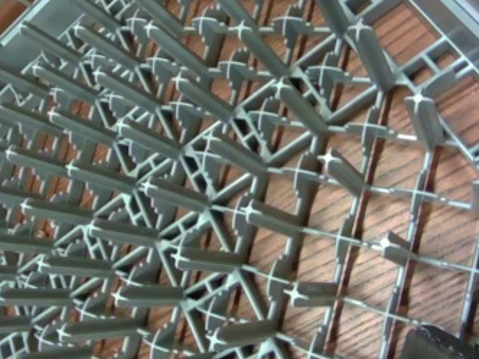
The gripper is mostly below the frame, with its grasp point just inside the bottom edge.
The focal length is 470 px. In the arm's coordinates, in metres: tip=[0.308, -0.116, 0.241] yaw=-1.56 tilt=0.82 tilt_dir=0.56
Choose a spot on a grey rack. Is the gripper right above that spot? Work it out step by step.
Grey rack: pixel (62, 290)
Where the gripper would land: (367, 313)
Offset right in the picture ~ -0.251 m
Offset up in the picture ~ 0.015 m
Picture right, in the arm's axes = (cos(yaw), sin(yaw)) = (cos(-1.56), sin(-1.56)) = (0.011, -1.000)
Picture up, in the arm's axes = (-sin(yaw), cos(yaw)) = (1.000, 0.011)
Move = offset right * picture right + offset up * picture up = -0.251 * (0.011, -1.000) + 0.015 * (1.000, 0.011) = (0.012, 0.251) m
Target = tip + move = (0.308, -0.116) + (0.012, 0.251) = (0.320, 0.135) m
Distance to move = sqrt(0.012**2 + 0.251**2) = 0.251 m
Lined up (within 0.02 m)? 0.251 >= 0.02, so no
